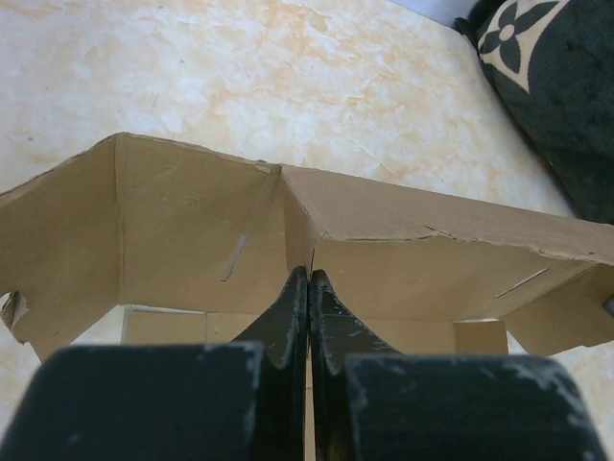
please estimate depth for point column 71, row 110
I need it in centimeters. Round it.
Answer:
About 30 cm
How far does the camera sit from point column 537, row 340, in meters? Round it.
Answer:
About 0.34 m
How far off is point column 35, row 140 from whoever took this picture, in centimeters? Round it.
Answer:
About 28 cm
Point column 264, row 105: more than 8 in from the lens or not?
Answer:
Yes
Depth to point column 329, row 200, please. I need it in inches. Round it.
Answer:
About 7 in
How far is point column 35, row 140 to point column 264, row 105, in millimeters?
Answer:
About 193 mm
